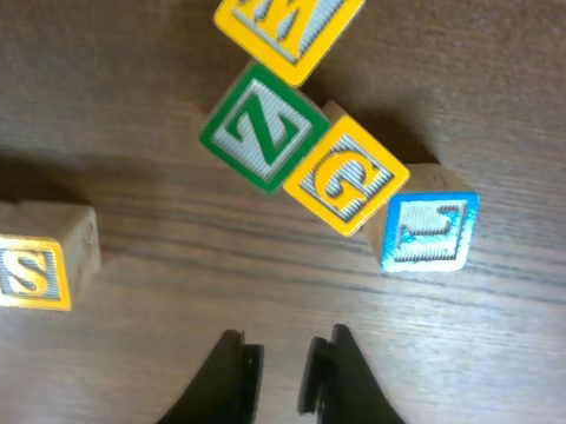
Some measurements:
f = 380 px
Point 423,227 is how far from the camera?
A: 4 inches
B: 5 inches
C: 3 inches
B

depth from camera for point 76,92
A: 8 inches
B: 5 inches
B

Tell me how far into the scene point 420,156 sits, measured from the camera.
A: 6 inches
B: 3 inches
A

Kindly provide the distance between point 415,50 and point 76,92.
A: 11 inches
B: 5 inches
B

Could you estimate how far point 103,146 is from the camera?
A: 3 inches
B: 6 inches
C: 4 inches
B

Camera-to-point 415,50 range?
A: 5 inches
B: 10 inches
A

Tell me the distance from the viewpoint to point 489,333.
A: 4 inches
B: 8 inches
B

